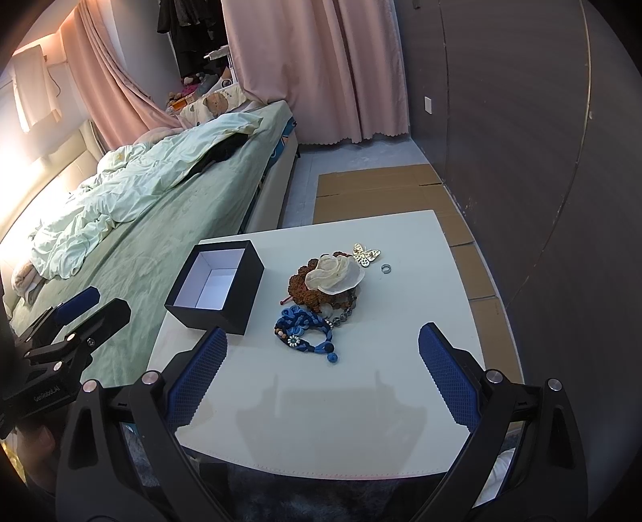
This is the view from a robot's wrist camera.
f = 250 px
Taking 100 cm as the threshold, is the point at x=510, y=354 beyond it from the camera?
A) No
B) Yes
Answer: A) No
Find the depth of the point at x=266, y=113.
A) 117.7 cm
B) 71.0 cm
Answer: A) 117.7 cm
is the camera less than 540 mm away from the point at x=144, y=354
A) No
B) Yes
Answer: B) Yes
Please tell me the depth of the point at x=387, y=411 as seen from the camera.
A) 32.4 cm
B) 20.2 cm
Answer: B) 20.2 cm
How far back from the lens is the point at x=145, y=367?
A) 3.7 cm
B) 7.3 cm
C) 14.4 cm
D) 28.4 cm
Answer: D) 28.4 cm
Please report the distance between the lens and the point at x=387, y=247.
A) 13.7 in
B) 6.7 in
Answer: A) 13.7 in
